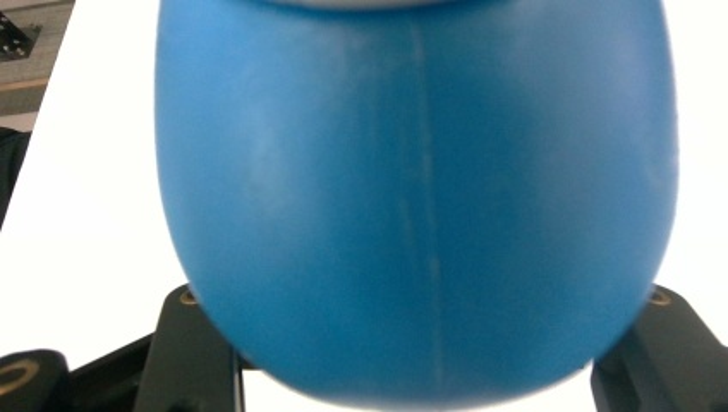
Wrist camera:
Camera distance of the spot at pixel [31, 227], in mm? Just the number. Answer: 227
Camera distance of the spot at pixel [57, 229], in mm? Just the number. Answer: 224
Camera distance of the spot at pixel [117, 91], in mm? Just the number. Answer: 274
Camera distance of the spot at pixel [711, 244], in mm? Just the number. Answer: 182
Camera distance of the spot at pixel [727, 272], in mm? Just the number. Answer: 176
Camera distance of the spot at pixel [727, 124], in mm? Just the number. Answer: 213
